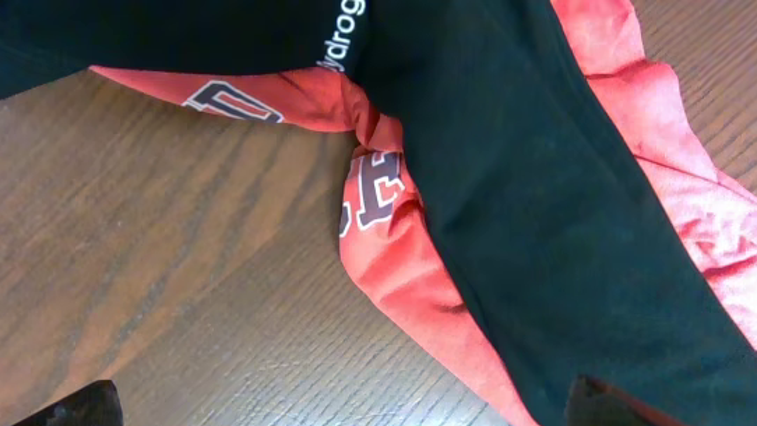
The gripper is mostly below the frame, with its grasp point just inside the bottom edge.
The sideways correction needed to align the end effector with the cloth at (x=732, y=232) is 22 cm right.
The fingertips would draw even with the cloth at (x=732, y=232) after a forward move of 16 cm.
